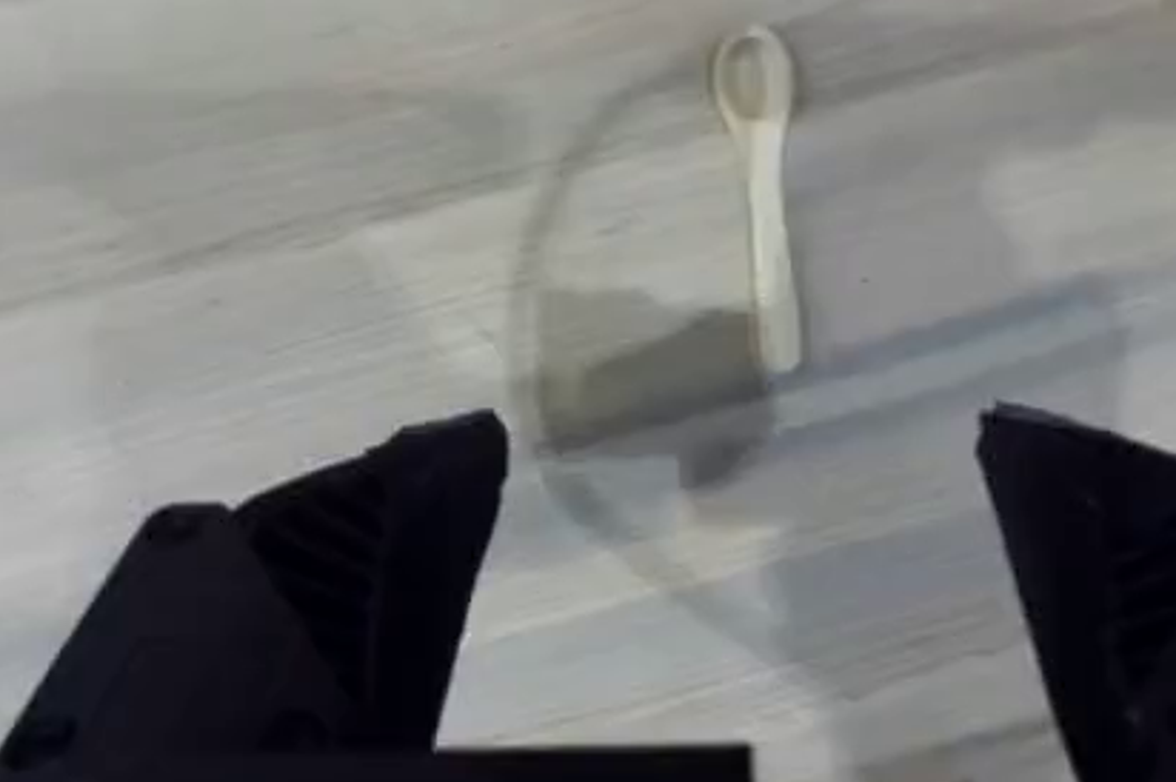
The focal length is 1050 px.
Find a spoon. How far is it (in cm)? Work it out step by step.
Location: (752, 64)
Edges: (752, 27), (760, 363)
Span in pixels = √((760 - 752)² + (363 - 27)²) = 336 px
True span ≈ 10.8 cm
Depth = focal length · true span / span in pixels = 1050 · 10.8 / 336 = 33.8 cm
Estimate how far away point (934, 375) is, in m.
0.353
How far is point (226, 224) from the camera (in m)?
0.332
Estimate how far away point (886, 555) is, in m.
0.362
